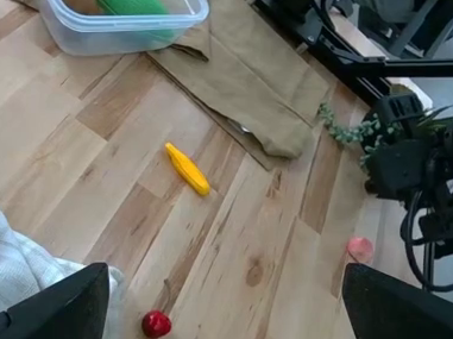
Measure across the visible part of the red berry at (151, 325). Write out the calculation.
Physical size ≈ 2.3 cm
Edge pixels: (142, 330), (168, 317)
Apparent size = √((168 − 142)² + (330 − 317)²) = 29 px
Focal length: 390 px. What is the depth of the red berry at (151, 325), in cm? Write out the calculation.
Depth = focal length × physical size ÷ apparent size = 390 × 2.3 ÷ 29 = 30.9 cm
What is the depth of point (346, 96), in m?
0.62
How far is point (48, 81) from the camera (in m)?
0.37
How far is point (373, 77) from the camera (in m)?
0.62
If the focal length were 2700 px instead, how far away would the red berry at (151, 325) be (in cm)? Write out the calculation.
Depth = focal length × physical size ÷ apparent size = 2700 × 2.3 ÷ 29 = 214.1 cm
